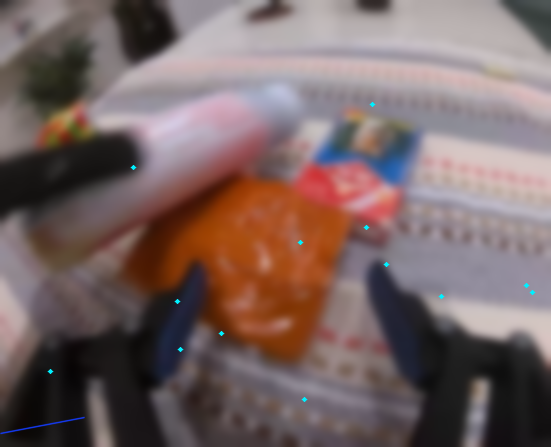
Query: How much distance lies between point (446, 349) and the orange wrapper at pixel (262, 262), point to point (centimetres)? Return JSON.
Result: {"result_cm": 8.2}
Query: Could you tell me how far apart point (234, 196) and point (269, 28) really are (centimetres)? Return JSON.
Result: {"result_cm": 39.5}
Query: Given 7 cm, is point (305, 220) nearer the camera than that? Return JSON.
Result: {"result": false}
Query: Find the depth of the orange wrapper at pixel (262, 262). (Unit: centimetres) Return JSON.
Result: {"result_cm": 12.5}
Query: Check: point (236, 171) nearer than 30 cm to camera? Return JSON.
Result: {"result": true}
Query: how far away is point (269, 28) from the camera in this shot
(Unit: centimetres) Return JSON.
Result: {"result_cm": 39.8}
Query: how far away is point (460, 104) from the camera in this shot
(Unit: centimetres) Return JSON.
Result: {"result_cm": 19.7}
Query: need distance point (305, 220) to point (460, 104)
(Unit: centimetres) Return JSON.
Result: {"result_cm": 18.7}
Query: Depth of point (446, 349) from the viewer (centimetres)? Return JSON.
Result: {"result_cm": 6.4}
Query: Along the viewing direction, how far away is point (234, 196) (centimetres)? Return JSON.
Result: {"result_cm": 14.7}
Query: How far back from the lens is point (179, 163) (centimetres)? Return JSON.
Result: {"result_cm": 12.4}
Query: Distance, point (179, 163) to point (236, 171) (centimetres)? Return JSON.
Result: {"result_cm": 3.8}
